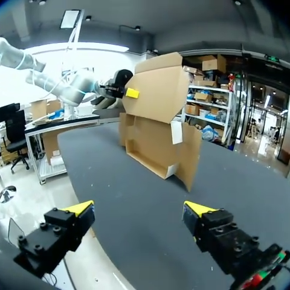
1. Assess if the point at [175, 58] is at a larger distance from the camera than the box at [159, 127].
No.
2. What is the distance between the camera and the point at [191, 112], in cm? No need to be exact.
280 cm.
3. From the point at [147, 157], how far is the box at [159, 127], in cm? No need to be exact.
12 cm.
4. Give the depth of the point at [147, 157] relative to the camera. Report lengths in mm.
420 mm.
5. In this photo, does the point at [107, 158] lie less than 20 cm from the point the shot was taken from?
No.
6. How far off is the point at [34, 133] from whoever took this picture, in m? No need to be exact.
1.00 m.
